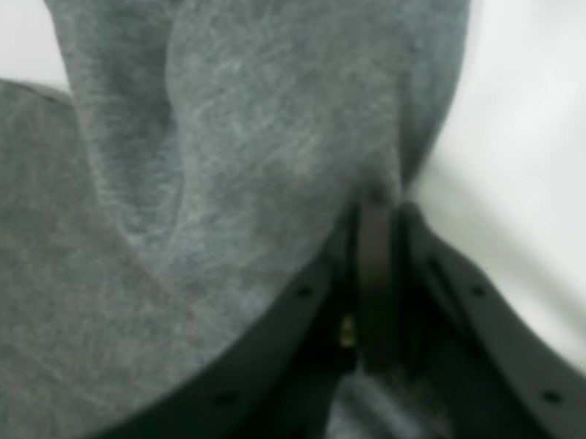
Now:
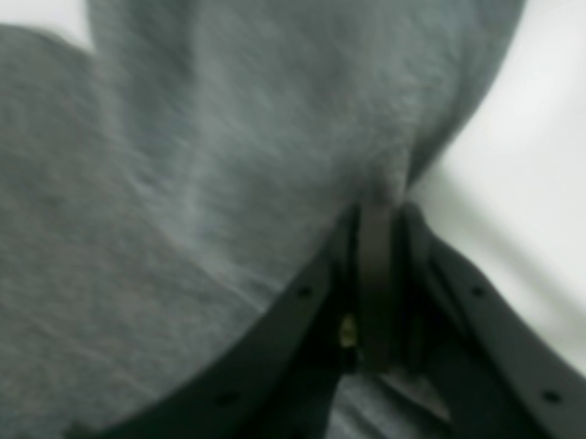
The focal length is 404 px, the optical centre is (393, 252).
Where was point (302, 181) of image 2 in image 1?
[267, 206]
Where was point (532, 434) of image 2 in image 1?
on the gripper
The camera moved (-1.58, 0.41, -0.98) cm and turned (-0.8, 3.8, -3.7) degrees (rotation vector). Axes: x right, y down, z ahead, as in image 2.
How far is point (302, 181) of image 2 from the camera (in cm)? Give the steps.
Match in image 1: (267, 206)
Lens distortion: small
Corrected for the turn = (267, 206) rotated by (0.8, -3.8, 3.7) degrees = (240, 190)
Parallax in x = 240 − 302 = -62 px
Pixels from centre = 240 − 393 = -153 px
Depth = (focal length × move right − pixels from centre × move ahead) ÷ parallax = (404 × (-1.58) − (-153) × (-0.98)) ÷ (-62) = (-638.32 − 149.94) ÷ (-62) = -788.26 ÷ (-62) = 12.7 cm
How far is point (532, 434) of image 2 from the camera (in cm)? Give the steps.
Match in image 1: it moves with the camera, so can't triangulate
Depth ≈ 5.4 cm
